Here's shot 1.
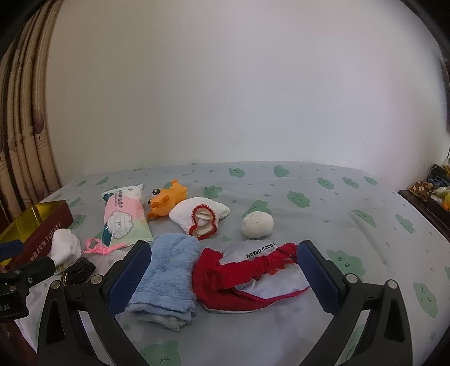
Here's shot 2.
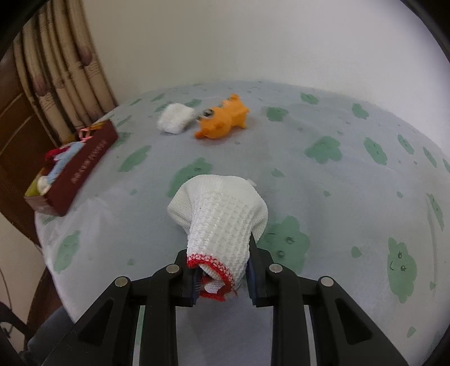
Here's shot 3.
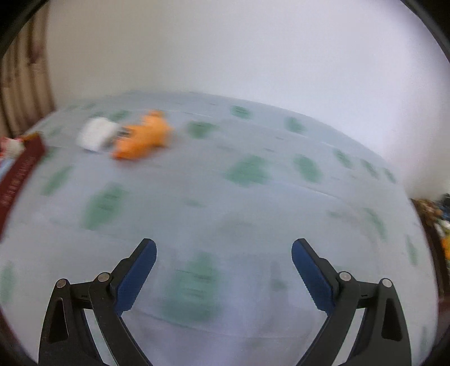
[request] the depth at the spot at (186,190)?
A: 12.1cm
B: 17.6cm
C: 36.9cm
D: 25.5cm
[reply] B
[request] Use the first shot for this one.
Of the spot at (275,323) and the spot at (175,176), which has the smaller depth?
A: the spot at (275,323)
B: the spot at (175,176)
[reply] A
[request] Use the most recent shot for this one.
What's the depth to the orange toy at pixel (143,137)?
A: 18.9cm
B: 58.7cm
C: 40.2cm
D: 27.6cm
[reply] A
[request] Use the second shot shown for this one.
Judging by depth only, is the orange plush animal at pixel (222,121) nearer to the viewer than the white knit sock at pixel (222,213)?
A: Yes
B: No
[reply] B
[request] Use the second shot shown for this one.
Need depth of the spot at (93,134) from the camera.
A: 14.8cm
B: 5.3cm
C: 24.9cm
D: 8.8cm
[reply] C
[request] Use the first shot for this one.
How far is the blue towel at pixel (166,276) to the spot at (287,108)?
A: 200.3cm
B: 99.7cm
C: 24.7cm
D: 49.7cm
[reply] D
